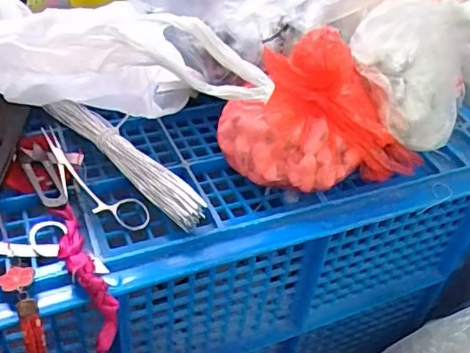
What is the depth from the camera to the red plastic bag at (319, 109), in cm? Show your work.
Opposite edges: (311, 29), (405, 174)
Actual span across the view ≈ 14.5 cm
Apparent span = √((405 - 311)² + (174 - 29)²) = 173 px
Focal length ≈ 510 px
Distance = focal length · actual span / apparent span = 510 · 14.5 / 173 = 42.7 cm
